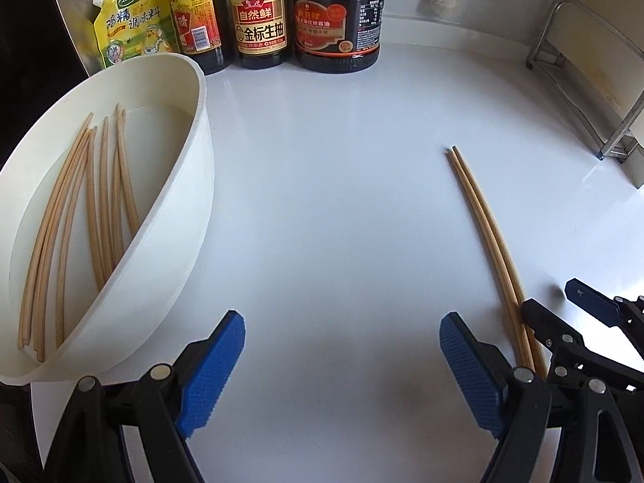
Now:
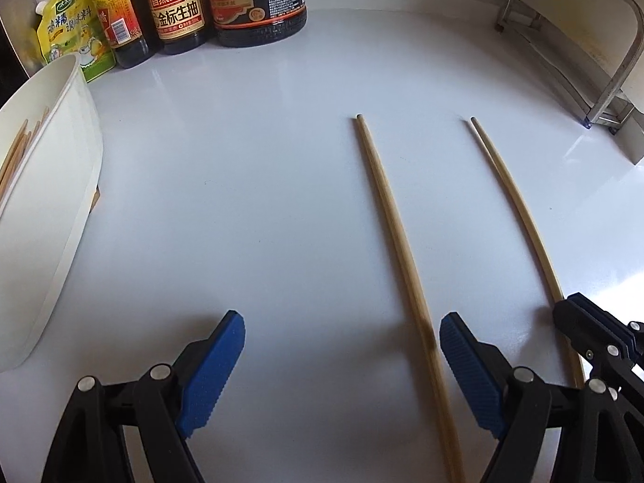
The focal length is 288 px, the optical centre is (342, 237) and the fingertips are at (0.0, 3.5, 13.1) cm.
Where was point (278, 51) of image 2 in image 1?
[353, 80]
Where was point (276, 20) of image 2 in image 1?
[359, 53]
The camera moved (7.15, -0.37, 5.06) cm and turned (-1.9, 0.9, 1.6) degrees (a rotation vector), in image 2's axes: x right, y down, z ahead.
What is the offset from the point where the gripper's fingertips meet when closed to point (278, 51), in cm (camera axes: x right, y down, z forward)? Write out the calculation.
Same point in image 1: (353, 80)
Lens distortion: too large to triangulate
Estimated depth ≈ 22.3 cm
Right of the camera ≈ -6.0 cm
Down from the camera ≈ -17.4 cm
From the fingertips = (right, down, depth) - fingertips = (-6.0, -17.4, 22.3) - (0.0, 3.5, 13.1) = (-6.0, -20.9, 9.2) cm
Would closing now pinch that exact spot? no
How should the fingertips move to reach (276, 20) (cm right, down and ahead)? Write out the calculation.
Same point in image 1: (359, 53)
Lens distortion: too large to triangulate
Estimated depth ≈ 21.0 cm
Right of the camera ≈ -6.2 cm
Down from the camera ≈ -20.6 cm
From the fingertips = (right, down, depth) - fingertips = (-6.2, -20.6, 21.0) - (0.0, 3.5, 13.1) = (-6.2, -24.1, 7.9) cm
Would closing now pinch that exact spot? no
